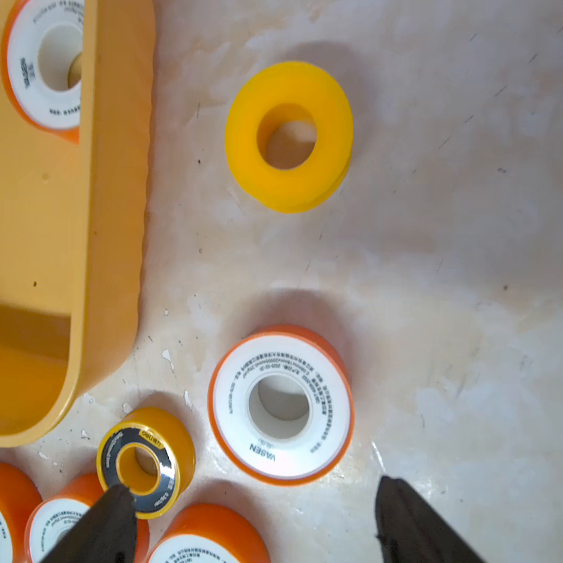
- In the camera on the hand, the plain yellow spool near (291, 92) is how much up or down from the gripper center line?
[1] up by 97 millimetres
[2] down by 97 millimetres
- 1
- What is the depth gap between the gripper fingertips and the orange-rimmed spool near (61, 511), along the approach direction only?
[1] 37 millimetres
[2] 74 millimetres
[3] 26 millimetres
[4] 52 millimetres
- 2
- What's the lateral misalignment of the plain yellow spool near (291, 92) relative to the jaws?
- right by 13 millimetres
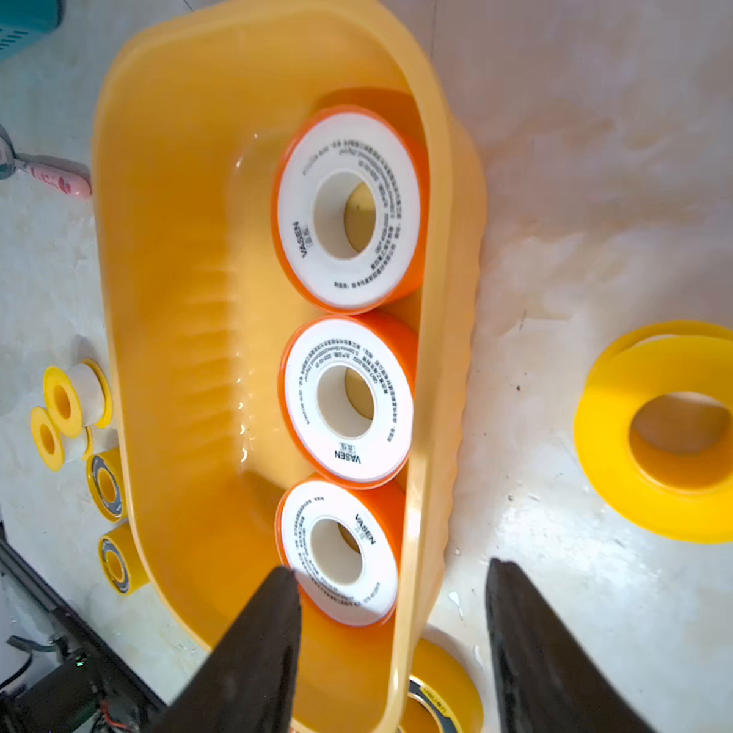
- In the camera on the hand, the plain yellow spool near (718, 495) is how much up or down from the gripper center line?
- up by 4 millimetres
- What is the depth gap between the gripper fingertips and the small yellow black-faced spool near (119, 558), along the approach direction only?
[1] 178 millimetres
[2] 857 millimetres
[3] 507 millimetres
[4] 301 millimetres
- 1
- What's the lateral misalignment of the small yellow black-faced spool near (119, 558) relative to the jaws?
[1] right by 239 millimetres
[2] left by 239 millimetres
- 2
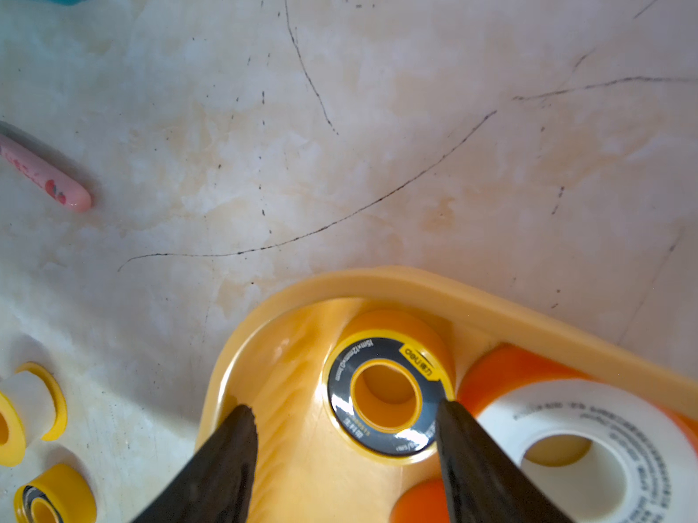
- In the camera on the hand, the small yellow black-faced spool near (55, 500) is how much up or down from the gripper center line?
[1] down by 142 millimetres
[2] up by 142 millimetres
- 1
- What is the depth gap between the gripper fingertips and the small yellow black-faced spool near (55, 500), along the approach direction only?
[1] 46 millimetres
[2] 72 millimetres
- 1
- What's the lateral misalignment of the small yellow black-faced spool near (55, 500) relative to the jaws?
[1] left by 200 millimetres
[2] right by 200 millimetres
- 1
